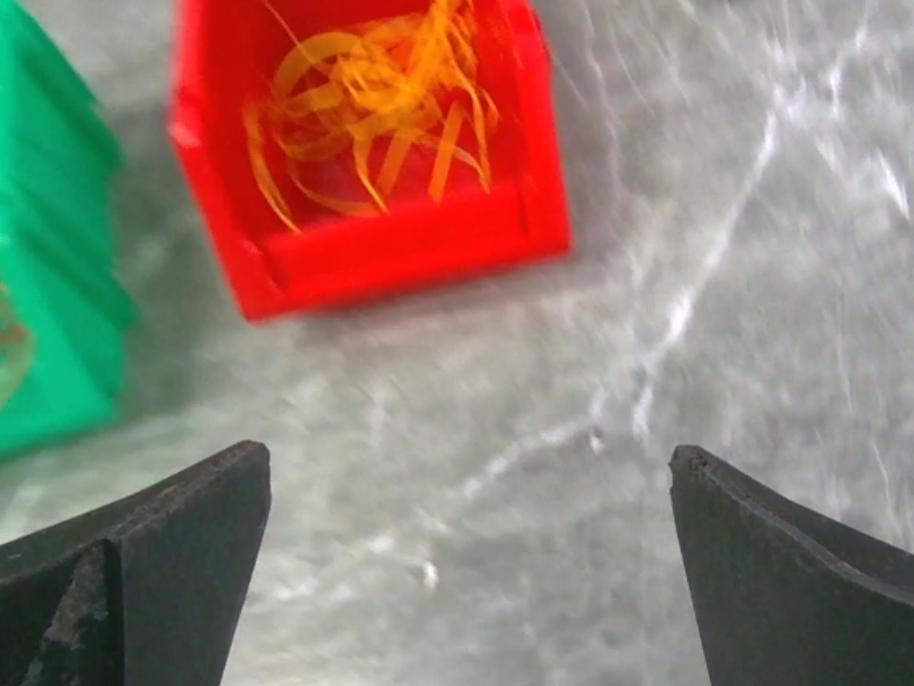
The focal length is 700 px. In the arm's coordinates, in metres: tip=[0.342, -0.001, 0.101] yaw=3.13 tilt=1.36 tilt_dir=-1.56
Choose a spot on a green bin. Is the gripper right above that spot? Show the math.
Green bin: pixel (42, 395)
Going straight down, the gripper lands at: (506, 559)
Offset right in the picture ≈ -0.148 m
Offset up in the picture ≈ 0.045 m
Picture right, in the arm's axes = (cos(yaw), sin(yaw)) = (cos(3.13), sin(3.13)) = (-1.000, 0.012)
Picture up, in the arm's axes = (-sin(yaw), cos(yaw)) = (-0.012, -1.000)
Move = offset right × picture right + offset up × picture up = -0.148 × (-1.000, 0.012) + 0.045 × (-0.012, -1.000) = (0.147, -0.047) m
Goal = tip + move = (0.342, -0.001) + (0.147, -0.047) = (0.489, -0.048) m
Distance to move = √(0.147² + (-0.047)²) = 0.154 m
Lined up (within 0.02 m)? 0.154 ≥ 0.02, so no
